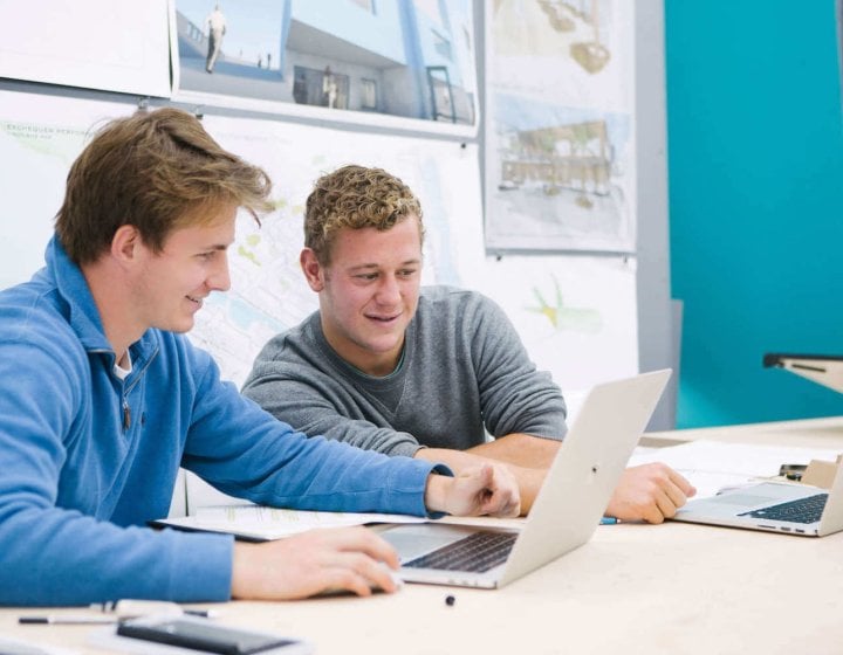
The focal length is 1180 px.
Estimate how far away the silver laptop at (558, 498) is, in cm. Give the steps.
Edges: (398, 557), (670, 376)
True size: about 32.4 cm
Size in the image = sqrt((670 - 398)^2 + (557 - 376)^2) = 327 px
Distance = focal length * true size / size in the image = 1180 * 32.4 / 327 = 116.9 cm
